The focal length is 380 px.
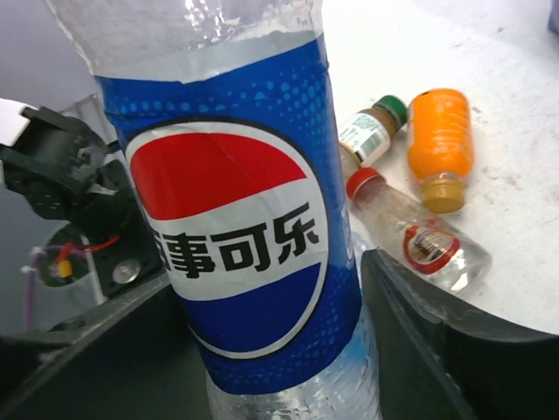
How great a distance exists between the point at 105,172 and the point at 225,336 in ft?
1.283

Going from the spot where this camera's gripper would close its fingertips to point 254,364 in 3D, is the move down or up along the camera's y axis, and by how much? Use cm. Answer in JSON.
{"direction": "down", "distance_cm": 2.0}

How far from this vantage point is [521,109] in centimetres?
40.7

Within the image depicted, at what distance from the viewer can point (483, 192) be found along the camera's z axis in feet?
1.199

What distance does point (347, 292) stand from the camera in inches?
3.91

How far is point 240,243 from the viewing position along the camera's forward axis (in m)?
0.081

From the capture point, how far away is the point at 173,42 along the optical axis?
0.225 ft

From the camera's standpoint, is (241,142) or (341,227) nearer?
(241,142)

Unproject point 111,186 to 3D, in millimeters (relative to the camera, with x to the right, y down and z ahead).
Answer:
(-187, -26, 434)

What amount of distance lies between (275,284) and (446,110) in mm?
332

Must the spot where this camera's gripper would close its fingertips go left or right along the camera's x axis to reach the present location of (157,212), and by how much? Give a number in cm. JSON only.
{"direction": "left", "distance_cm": 3.1}

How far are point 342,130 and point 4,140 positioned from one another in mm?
310

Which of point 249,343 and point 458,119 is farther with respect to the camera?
point 458,119

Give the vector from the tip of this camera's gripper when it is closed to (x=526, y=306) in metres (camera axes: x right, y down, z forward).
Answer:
(0.198, 0.062, 0.150)

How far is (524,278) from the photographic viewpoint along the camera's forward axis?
0.311 metres

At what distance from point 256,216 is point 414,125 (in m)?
0.333

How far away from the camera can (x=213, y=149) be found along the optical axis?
7.2cm

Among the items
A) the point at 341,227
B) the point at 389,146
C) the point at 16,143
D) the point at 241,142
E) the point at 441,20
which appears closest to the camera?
the point at 241,142

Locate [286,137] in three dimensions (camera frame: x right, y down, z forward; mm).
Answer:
(1, -14, 76)

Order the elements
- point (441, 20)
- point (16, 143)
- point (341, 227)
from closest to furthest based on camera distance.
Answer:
point (341, 227)
point (16, 143)
point (441, 20)

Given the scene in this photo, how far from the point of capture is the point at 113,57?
0.070 m

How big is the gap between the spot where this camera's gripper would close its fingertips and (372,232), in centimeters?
23.6

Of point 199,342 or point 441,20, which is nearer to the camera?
point 199,342

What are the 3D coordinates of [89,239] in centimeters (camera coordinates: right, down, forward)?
(-21.8, 3.4, 44.7)

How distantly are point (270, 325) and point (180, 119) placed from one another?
51 mm

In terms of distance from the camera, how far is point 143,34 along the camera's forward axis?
0.069 metres

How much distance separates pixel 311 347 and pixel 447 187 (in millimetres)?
285
